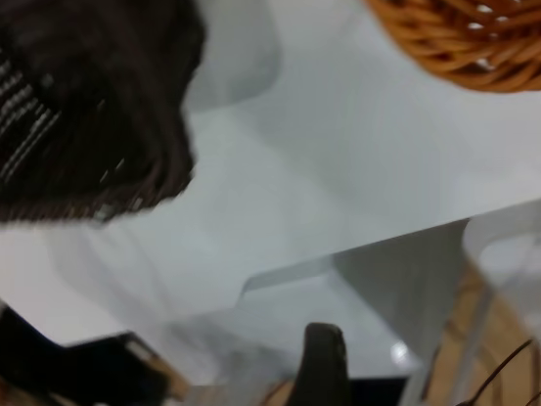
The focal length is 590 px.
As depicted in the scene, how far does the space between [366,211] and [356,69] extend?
0.328 feet

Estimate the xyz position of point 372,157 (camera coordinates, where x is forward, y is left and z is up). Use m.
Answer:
(0.340, -0.058, 0.026)

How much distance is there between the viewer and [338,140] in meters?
0.343

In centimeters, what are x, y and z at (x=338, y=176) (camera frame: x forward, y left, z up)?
(36.2, -4.2, 1.6)

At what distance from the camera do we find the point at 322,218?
396mm

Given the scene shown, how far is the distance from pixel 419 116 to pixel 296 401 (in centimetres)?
23.7

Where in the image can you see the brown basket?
(480, 22)

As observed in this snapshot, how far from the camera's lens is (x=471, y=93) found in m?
0.285

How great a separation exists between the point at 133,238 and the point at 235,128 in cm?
20.6

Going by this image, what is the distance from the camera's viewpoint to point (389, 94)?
30.6cm

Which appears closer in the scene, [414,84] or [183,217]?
[414,84]

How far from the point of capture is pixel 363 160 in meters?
0.344

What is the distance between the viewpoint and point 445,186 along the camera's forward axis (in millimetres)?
329

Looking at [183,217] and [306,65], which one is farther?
[183,217]

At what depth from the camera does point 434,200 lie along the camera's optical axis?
339mm

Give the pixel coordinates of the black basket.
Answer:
(61,92)

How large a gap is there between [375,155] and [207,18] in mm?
120

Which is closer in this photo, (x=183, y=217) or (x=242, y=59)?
(x=242, y=59)

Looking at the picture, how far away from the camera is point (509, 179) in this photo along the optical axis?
307mm
